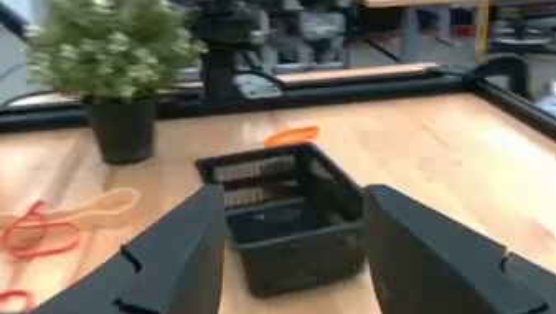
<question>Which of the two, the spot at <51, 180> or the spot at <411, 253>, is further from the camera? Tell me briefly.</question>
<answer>That would be the spot at <51, 180>.</answer>
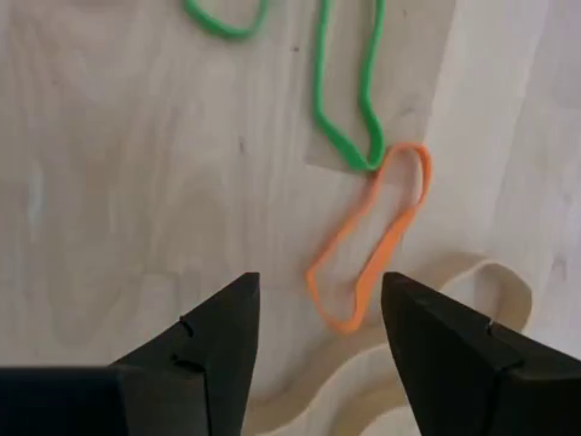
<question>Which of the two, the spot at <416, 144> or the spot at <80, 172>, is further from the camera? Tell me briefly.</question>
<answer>That would be the spot at <416, 144>.</answer>
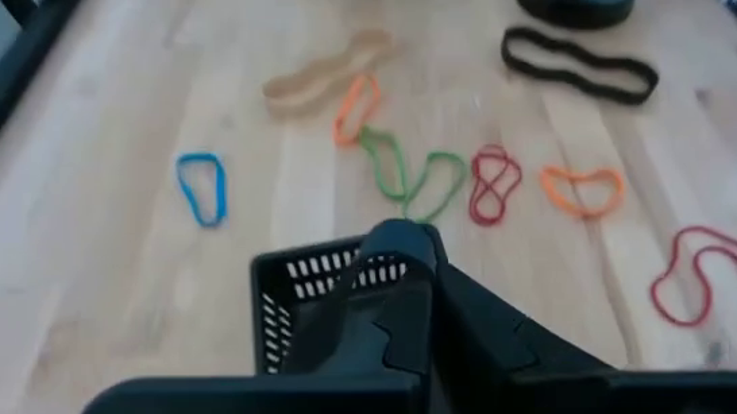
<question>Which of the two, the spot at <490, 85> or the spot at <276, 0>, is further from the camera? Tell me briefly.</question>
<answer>That would be the spot at <276, 0>.</answer>
